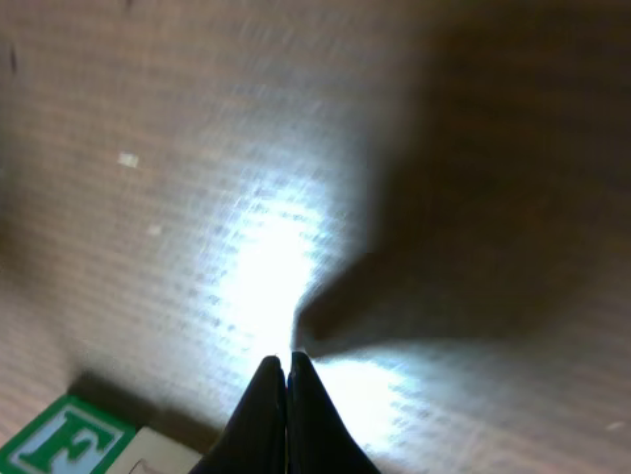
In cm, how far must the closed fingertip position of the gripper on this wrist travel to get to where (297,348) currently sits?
1.4

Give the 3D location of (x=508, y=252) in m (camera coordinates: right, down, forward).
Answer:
(0.036, 0.003, 0.084)

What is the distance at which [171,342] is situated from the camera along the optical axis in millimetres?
117

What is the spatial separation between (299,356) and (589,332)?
0.186 feet

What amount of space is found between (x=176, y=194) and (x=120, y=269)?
0.031m

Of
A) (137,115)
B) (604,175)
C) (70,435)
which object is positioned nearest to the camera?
(604,175)

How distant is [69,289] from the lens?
0.121 metres

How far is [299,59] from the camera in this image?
0.271 ft

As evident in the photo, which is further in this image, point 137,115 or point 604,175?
point 137,115

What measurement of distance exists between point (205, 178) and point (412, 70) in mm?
49

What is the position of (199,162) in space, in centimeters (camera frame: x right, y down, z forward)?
(-2.7, -1.7, 9.6)

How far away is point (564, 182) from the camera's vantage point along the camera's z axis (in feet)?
0.255

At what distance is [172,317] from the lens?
11.4 cm

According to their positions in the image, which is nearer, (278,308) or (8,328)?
(278,308)

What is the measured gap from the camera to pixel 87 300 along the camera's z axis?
12.1 cm

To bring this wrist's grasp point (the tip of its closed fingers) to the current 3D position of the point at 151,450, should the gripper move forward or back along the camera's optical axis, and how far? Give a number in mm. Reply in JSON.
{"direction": "forward", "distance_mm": 30}

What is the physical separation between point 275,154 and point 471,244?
0.043m

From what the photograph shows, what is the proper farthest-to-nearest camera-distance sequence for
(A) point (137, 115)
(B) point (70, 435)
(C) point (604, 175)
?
(B) point (70, 435)
(A) point (137, 115)
(C) point (604, 175)

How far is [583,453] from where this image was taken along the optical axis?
94mm

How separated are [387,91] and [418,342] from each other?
5.3 cm

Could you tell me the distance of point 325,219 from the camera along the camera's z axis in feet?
0.302

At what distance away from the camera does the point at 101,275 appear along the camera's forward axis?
0.116m

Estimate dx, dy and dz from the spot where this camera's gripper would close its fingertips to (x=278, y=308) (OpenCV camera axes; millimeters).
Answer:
(-1, -17, 9)

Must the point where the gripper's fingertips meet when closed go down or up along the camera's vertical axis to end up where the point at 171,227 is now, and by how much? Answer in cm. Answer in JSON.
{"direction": "up", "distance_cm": 3.7}

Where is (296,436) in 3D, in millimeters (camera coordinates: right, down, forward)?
(-3, 29, 63)

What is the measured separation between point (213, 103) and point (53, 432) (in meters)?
0.110

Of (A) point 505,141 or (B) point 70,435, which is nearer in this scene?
(A) point 505,141
